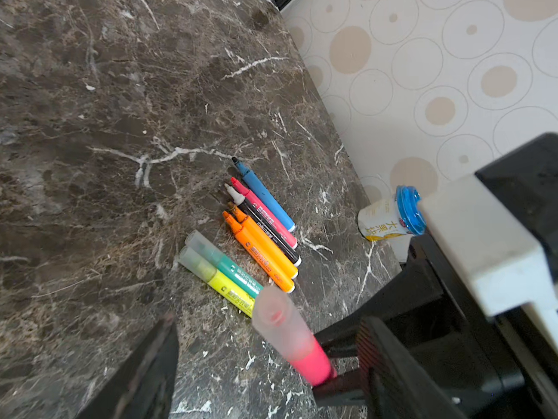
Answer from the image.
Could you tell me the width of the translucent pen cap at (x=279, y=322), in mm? 16 millimetres or so.
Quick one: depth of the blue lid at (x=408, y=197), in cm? 53.0 centimetres.
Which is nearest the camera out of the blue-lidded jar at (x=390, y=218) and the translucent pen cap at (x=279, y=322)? The translucent pen cap.
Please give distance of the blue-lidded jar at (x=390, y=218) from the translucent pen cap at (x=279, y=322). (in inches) About 18.9 inches apart.
